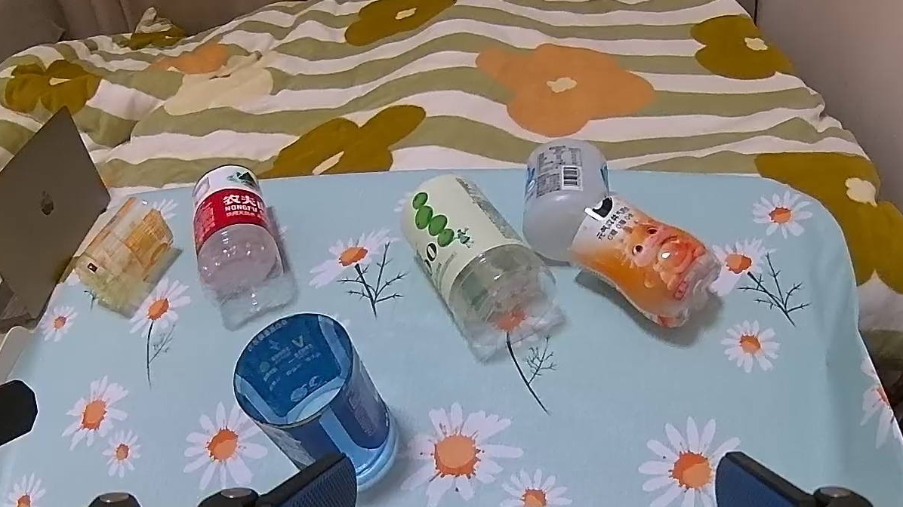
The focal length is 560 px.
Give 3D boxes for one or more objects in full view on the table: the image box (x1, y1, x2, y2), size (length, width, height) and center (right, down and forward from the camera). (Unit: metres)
1. white plastic bottle: [401, 174, 562, 359], [0.098, 0.074, 0.061], [0.019, 0.003, 0.362] m

